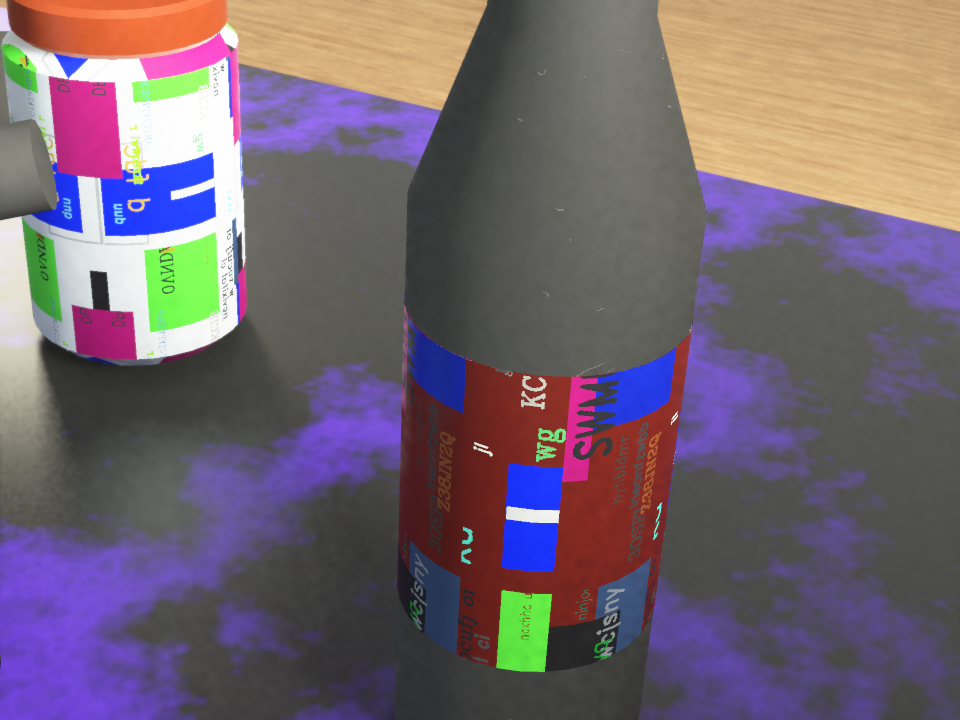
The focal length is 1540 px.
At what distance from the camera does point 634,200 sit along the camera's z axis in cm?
28.4

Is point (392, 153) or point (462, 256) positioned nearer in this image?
point (462, 256)

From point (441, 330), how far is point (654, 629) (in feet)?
0.467

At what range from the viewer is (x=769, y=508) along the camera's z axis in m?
0.457

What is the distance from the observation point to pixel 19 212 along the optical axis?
361mm

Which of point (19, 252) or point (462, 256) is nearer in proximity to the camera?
point (462, 256)

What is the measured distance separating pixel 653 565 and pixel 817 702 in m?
0.079

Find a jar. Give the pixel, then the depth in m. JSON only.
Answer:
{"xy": [132, 173], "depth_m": 0.468}

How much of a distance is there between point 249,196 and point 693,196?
0.355m

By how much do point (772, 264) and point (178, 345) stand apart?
232mm

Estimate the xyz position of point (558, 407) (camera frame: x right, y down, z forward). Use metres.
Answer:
(0.015, 0.009, 0.299)

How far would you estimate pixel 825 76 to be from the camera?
3.447 metres

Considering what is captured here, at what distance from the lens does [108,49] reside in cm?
45.0

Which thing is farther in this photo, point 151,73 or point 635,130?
point 151,73

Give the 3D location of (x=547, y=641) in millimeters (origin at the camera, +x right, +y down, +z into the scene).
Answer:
(14, 60, 329)

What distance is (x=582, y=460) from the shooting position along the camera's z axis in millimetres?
306

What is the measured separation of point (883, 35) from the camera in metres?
3.709

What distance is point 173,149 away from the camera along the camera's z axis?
0.470 m
